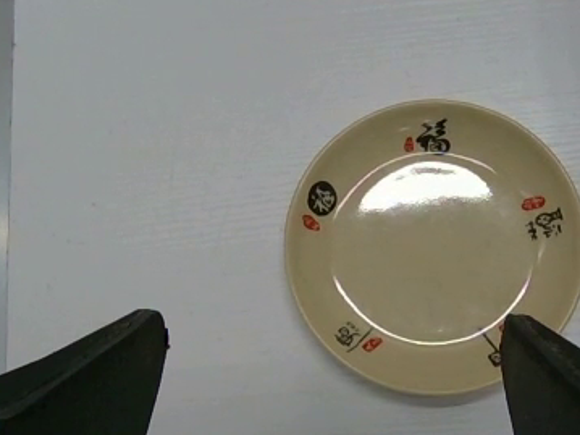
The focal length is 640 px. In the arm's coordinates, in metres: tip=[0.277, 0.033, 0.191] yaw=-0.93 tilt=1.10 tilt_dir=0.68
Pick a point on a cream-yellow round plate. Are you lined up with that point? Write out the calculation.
Cream-yellow round plate: at (437, 222)
Where the gripper would land if lowered vertically: (369, 363)
Error right in the image ≈ 0.035 m
Error up in the image ≈ 0.074 m
Image right, in the arm's axes = (cos(yaw), sin(yaw)) = (cos(-0.93), sin(-0.93)) = (0.598, -0.802)
Image up, in the arm's axes = (-sin(yaw), cos(yaw)) = (0.802, 0.598)
Move = error right × image right + error up × image up = 0.035 × (0.598, -0.802) + 0.074 × (0.802, 0.598) = (0.080, 0.016) m
New position = tip + move = (0.277, 0.033) + (0.080, 0.016) = (0.357, 0.049) m
Distance to move = √(0.080² + 0.016²) = 0.082 m
Lined up (within 0.02 m)? 0.082 ≥ 0.02, so no
